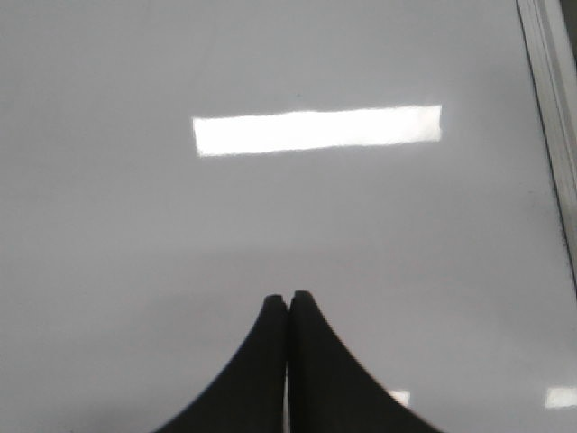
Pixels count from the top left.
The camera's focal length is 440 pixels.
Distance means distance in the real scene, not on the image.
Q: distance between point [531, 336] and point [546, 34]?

Approx. 5.7 inches

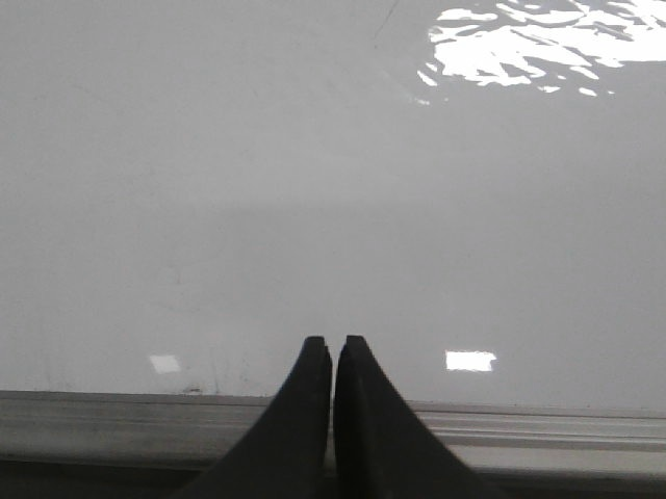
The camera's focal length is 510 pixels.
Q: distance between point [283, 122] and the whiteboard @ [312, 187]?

Approx. 1.0 inches

